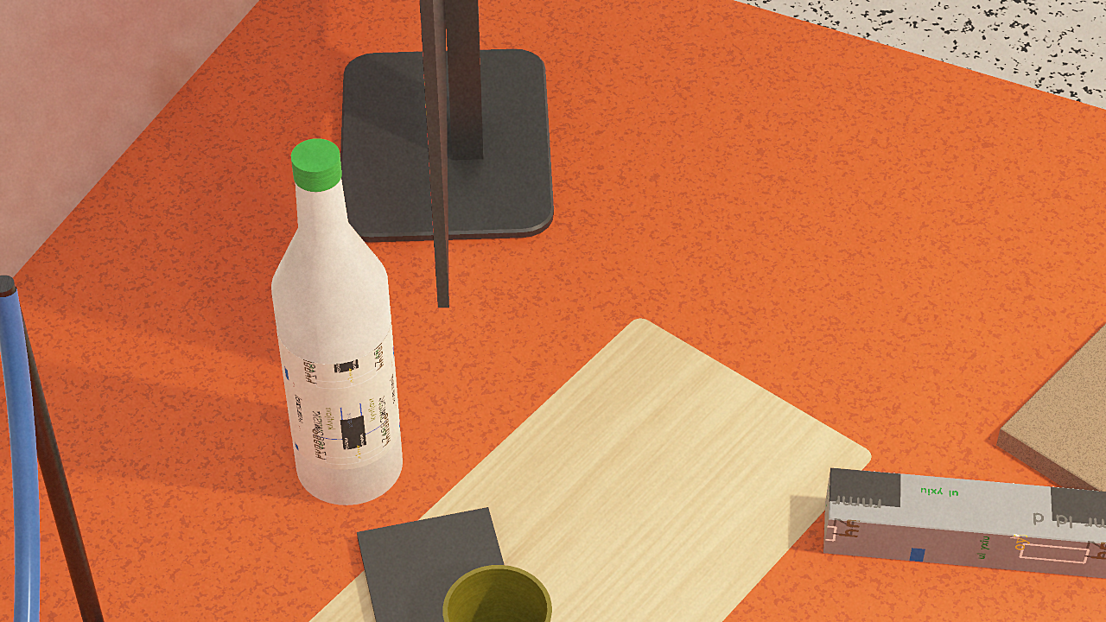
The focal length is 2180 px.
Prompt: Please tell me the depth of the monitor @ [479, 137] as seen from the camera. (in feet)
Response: 5.7 feet

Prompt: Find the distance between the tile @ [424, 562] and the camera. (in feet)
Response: 4.9 feet

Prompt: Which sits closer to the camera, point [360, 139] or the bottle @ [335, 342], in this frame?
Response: The bottle @ [335, 342]

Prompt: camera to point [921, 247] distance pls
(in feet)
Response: 5.6 feet

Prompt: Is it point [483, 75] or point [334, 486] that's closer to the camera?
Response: Point [334, 486]

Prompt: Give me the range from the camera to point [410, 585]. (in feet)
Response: 4.8 feet

